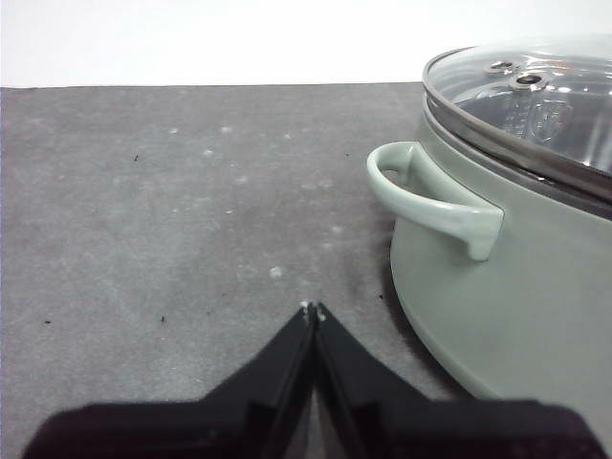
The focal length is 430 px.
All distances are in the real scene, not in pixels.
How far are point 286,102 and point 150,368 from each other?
482 millimetres

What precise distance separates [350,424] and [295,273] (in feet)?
0.840

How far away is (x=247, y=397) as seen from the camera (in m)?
0.079

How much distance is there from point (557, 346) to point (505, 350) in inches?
0.96

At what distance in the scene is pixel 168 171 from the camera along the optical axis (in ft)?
1.514

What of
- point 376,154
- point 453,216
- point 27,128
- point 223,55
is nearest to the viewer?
point 453,216

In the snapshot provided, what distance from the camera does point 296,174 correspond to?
1.512 ft

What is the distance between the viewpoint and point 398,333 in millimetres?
281

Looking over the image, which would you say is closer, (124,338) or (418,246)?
(418,246)

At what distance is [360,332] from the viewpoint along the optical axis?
28.1 cm

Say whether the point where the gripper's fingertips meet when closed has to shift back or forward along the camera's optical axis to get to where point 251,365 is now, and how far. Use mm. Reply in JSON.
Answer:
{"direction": "back", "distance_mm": 31}

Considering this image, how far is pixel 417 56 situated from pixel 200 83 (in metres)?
0.367

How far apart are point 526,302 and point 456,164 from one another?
0.209 ft

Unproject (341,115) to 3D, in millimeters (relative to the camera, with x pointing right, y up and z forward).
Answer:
(40, 161, 608)

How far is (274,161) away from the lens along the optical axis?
1.598ft

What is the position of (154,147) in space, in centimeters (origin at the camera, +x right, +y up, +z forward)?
(-18.6, 9.7, 51.0)

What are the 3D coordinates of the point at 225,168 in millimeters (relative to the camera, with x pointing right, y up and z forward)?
(-95, 66, 470)

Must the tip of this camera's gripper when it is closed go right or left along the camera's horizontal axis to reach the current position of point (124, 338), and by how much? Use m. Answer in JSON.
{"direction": "left", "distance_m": 0.119}

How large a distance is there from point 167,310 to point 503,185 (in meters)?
0.225

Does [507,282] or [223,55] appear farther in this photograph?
[223,55]

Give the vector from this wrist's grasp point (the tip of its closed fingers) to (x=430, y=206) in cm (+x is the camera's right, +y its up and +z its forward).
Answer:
(4.6, 3.9, 4.9)

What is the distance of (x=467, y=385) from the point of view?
0.716 feet

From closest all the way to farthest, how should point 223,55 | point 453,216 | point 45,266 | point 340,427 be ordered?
point 340,427
point 453,216
point 45,266
point 223,55

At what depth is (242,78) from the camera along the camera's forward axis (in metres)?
0.726

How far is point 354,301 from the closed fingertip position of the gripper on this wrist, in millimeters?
184

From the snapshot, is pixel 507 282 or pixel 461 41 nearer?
pixel 507 282

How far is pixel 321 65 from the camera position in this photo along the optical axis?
2.391ft
